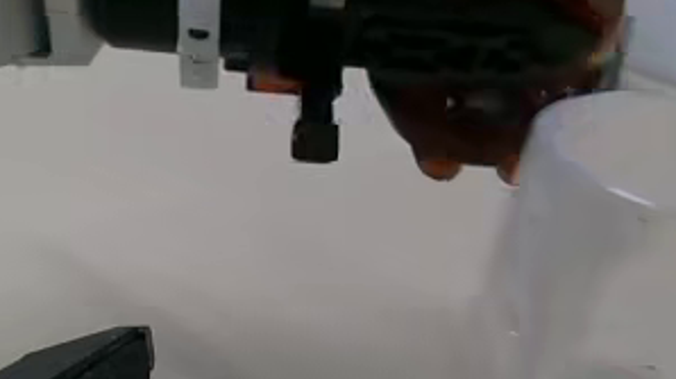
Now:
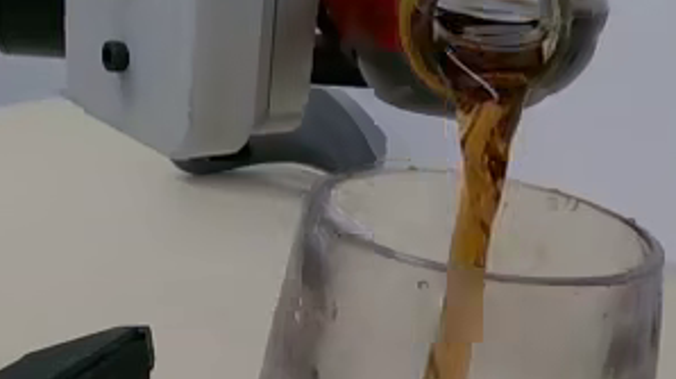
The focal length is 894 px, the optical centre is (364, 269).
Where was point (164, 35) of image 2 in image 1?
moved
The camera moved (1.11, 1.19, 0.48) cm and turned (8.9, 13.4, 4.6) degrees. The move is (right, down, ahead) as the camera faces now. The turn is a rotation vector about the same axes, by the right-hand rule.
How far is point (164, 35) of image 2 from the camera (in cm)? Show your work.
Match in image 1: it moved, so can't triangulate
Depth ≈ 16.1 cm
